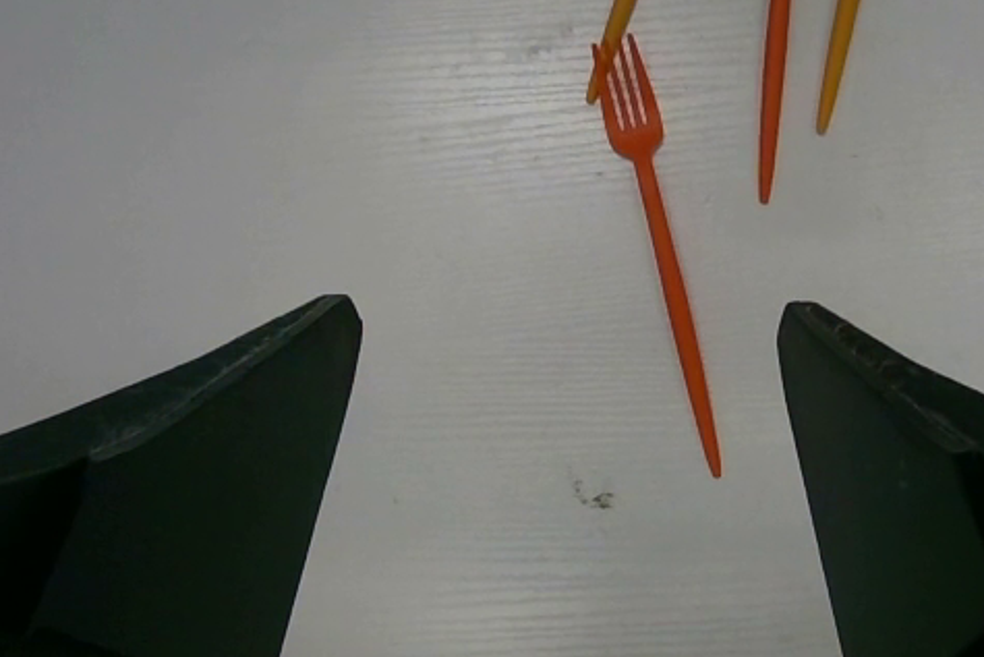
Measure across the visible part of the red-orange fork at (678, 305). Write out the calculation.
Physical span ~ 17.1 cm
Endpoints: (616, 56), (720, 472)
Apparent span = sqrt((720 - 616)**2 + (472 - 56)**2) = 429 px
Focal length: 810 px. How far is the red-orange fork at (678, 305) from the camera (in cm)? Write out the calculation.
Distance = focal length * physical span / apparent span = 810 * 17.1 / 429 = 32.3 cm
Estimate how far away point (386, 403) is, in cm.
33.0
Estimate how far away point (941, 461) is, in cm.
8.2
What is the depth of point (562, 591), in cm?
31.5
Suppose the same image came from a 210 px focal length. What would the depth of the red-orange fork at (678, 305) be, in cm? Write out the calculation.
Distance = focal length * physical span / apparent span = 210 * 17.1 / 429 = 8.4 cm
